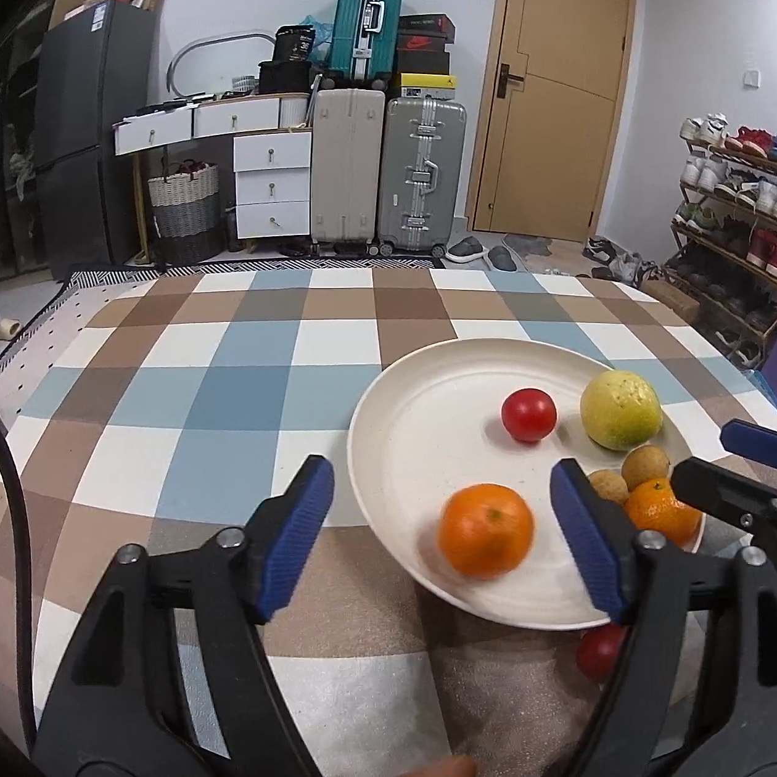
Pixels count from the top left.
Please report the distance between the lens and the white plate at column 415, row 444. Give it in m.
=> 0.210
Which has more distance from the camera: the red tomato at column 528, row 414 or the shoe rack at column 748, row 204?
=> shoe rack
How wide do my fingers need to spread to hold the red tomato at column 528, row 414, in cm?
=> 3.2
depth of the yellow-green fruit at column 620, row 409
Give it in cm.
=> 19.8
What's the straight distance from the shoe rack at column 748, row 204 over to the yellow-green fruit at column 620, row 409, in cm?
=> 157.1
